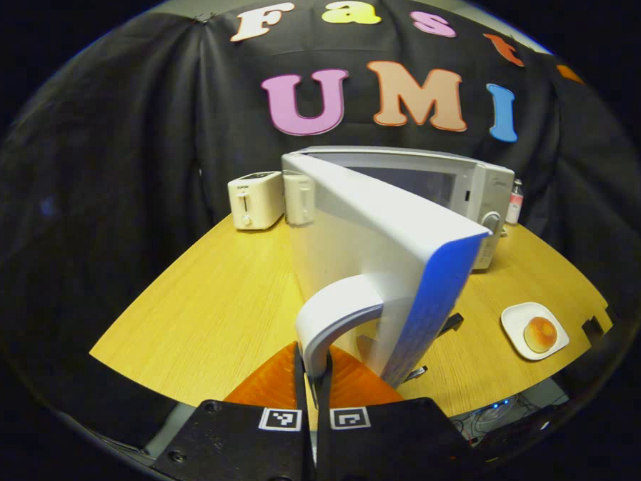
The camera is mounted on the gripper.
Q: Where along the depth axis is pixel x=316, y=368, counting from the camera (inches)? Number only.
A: 3.9
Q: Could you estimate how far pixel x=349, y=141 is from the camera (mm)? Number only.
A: 694
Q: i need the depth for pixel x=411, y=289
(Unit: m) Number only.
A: 0.075
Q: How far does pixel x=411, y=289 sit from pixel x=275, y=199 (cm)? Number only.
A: 61.8
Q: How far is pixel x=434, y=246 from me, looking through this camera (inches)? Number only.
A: 2.6
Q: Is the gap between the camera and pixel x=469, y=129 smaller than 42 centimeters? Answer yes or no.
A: no
